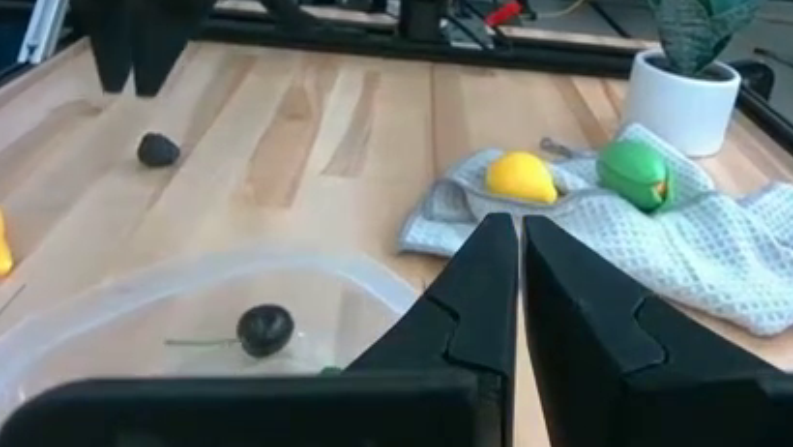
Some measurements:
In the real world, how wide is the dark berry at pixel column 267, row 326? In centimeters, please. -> My estimate is 2.4cm.
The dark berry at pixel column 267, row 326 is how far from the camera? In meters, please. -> It's roughly 0.289m from the lens.
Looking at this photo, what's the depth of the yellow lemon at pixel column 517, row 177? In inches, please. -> Depth: 16.9in.
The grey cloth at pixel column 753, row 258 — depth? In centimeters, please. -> I'd estimate 40.2cm.
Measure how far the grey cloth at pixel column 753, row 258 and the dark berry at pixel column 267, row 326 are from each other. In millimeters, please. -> approx 296mm
